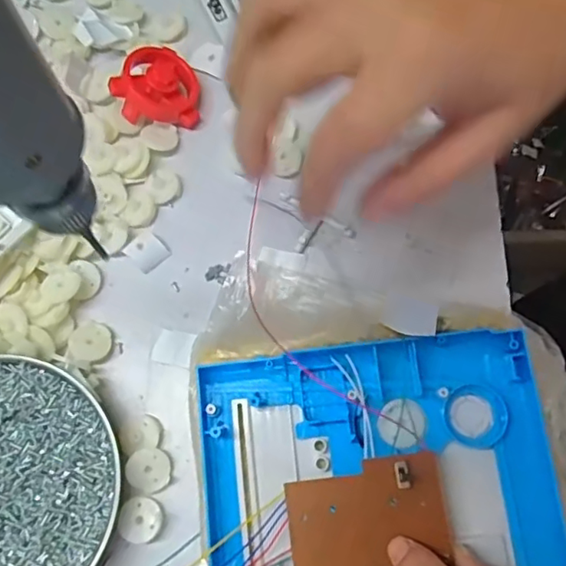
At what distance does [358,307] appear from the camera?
1.085 ft

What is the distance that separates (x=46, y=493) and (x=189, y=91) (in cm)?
25.7

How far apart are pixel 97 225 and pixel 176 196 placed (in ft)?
0.17

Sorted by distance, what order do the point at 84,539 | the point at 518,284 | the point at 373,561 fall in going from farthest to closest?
the point at 518,284 → the point at 84,539 → the point at 373,561

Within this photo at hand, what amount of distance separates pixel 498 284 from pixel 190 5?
271 millimetres

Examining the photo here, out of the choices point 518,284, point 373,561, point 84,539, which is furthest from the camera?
point 518,284

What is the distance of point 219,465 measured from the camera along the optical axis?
0.928ft

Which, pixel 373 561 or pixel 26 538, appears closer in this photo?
pixel 373 561

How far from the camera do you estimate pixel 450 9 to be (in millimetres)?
177

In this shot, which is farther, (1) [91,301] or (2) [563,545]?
(1) [91,301]

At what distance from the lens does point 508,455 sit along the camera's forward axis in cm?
27.8

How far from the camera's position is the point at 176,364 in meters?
0.33

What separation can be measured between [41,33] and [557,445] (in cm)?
40.1

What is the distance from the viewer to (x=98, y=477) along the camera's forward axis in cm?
30.7

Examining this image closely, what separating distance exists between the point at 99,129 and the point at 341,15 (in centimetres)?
22.2

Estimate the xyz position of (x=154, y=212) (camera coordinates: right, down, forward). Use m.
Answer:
(-0.080, -0.044, 0.356)

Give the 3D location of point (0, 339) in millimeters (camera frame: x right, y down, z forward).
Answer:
(-159, 32, 322)

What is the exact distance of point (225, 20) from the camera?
37.1 centimetres

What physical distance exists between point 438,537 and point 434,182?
162 mm

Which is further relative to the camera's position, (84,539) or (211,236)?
(211,236)

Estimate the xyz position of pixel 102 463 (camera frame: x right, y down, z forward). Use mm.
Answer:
(-97, 97, 307)

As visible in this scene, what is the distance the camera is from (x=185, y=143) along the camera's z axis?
37.1 cm

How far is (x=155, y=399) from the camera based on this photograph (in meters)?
0.33
